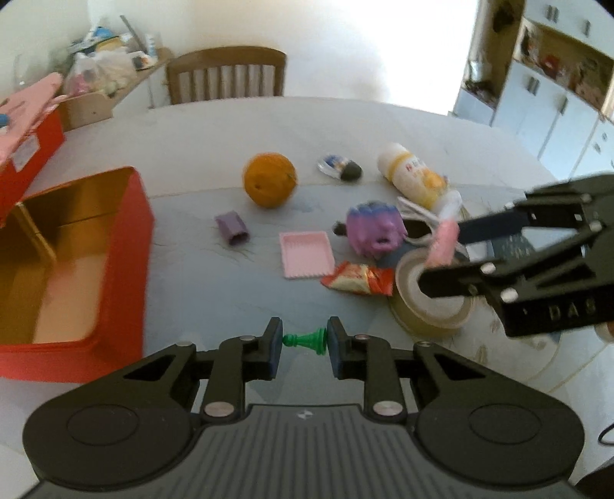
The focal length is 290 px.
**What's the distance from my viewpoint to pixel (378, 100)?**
From the look of it, pixel (378, 100) is 114.5 centimeters from the camera.

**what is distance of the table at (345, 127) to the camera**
The camera depth at the table at (345, 127) is 43.4 centimeters.

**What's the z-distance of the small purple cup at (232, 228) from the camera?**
The small purple cup at (232, 228) lies at roughly 24.9 centimeters from the camera.

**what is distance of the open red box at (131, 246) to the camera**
The distance from the camera to the open red box at (131, 246) is 19.6 centimeters.

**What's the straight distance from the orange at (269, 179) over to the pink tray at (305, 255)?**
The orange at (269, 179) and the pink tray at (305, 255) are 7.7 centimeters apart.

